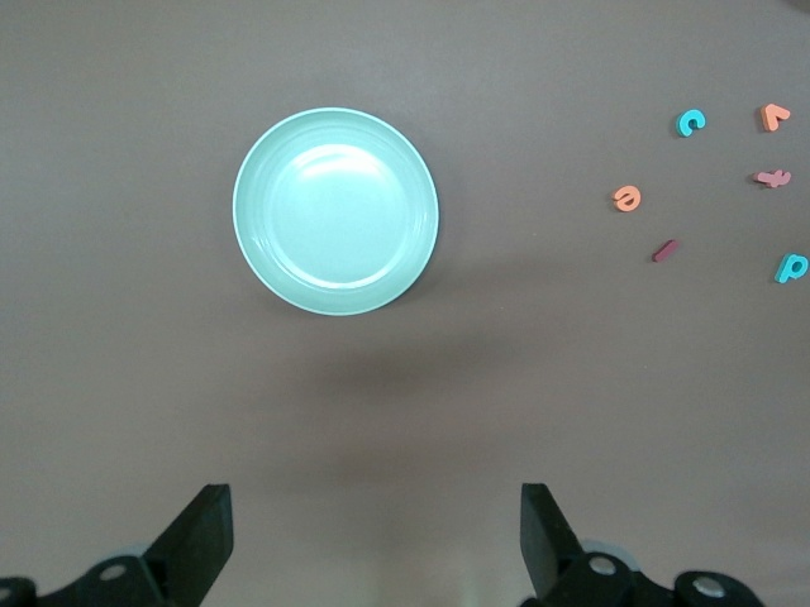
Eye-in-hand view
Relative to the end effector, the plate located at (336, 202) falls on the left.
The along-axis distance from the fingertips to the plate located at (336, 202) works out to 336 millimeters.
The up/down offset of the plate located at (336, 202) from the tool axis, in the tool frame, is 139 millimeters up.
